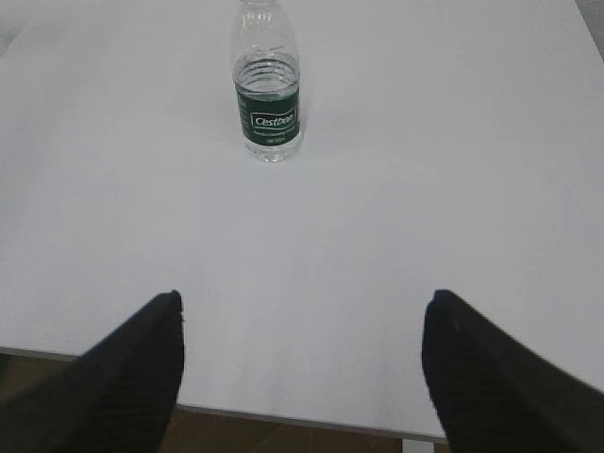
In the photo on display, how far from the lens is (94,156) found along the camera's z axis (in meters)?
0.47

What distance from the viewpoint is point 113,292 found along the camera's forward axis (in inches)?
14.80

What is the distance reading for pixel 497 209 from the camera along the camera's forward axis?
0.42 meters

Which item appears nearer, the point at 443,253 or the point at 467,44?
the point at 443,253

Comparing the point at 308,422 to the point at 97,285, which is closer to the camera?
the point at 308,422

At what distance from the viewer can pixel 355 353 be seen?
34.2 centimetres

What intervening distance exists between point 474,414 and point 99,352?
2.85 inches

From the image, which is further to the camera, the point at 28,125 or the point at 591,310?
the point at 28,125

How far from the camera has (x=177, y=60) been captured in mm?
567

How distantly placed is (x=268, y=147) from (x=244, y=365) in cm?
20.2

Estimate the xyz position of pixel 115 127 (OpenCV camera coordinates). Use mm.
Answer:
(-200, -87, 495)

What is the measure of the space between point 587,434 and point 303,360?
292mm

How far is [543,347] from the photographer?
1.124ft

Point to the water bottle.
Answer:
(267, 83)

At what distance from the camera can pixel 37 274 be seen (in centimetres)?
38.7

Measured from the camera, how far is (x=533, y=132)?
48.1 centimetres

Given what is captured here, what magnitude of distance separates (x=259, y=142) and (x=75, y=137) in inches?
7.90

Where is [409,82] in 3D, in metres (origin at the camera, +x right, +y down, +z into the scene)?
(0.121, -0.146, 0.536)
